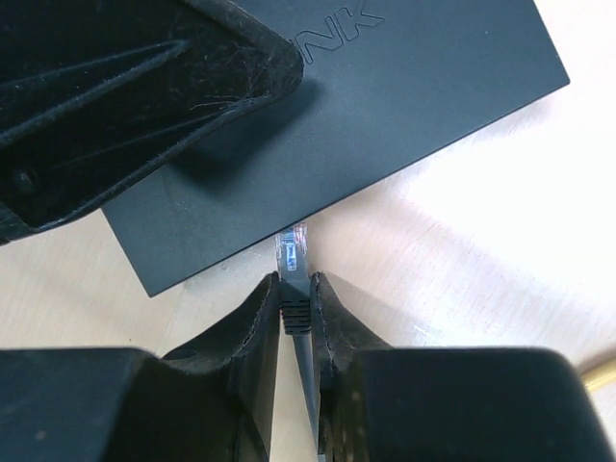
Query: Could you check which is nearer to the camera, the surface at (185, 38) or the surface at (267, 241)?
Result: The surface at (185, 38) is closer to the camera.
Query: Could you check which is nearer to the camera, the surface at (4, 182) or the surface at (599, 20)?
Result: The surface at (4, 182) is closer to the camera.
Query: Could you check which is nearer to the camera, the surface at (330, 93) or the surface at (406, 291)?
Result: The surface at (330, 93) is closer to the camera.
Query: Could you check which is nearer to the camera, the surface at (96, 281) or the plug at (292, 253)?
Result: The plug at (292, 253) is closer to the camera.
